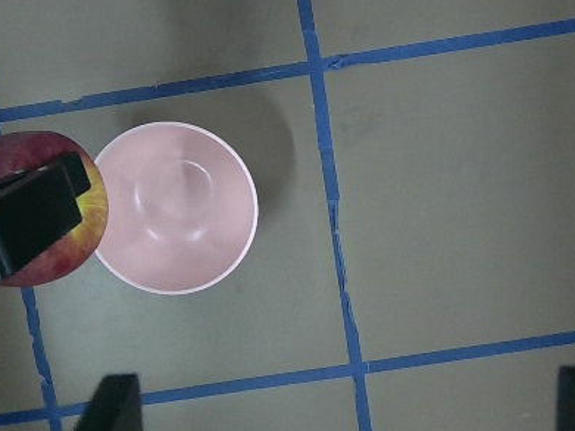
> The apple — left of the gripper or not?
Yes
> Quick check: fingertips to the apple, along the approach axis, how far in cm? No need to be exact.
17 cm
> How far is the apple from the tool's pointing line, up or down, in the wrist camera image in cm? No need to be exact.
4 cm up
